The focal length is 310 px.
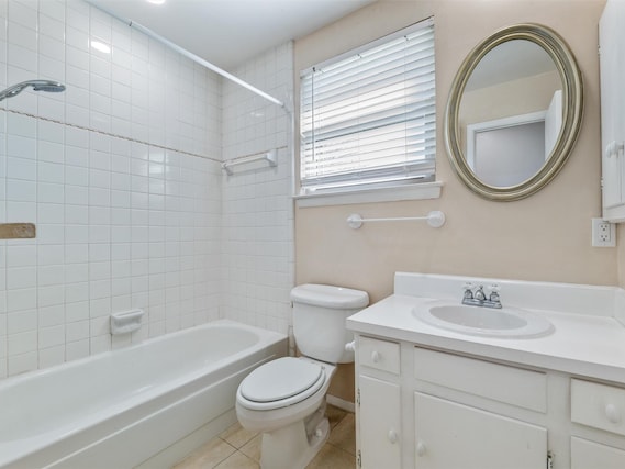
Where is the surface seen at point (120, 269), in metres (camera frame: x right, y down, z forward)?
(-1.18, 0.22, 1.99)

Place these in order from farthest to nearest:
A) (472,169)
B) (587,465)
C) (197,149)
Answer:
(197,149), (472,169), (587,465)

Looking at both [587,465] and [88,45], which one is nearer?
[587,465]

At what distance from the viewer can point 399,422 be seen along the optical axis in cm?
117

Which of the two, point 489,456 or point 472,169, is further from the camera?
point 472,169

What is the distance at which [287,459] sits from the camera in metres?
1.46

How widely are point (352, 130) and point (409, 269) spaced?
0.91m

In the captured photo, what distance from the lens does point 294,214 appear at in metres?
2.14

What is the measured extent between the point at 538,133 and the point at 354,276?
3.75ft

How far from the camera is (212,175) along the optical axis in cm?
255

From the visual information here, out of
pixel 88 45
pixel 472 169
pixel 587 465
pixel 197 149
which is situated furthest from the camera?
pixel 197 149

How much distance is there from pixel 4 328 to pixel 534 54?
276 centimetres

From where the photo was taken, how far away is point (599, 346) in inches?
36.4

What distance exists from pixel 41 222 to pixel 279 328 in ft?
4.89

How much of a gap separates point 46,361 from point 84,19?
1896mm

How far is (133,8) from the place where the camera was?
1.87m

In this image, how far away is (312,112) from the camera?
2.09 m

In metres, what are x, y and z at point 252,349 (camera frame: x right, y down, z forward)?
(-0.37, 0.72, 1.99)

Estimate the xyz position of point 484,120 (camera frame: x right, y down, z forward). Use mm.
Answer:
(818, -541, 1452)

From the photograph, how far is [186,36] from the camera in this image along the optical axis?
213cm

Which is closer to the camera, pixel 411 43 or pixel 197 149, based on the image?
pixel 411 43

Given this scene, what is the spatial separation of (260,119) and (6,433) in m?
2.19

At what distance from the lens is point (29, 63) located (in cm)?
165
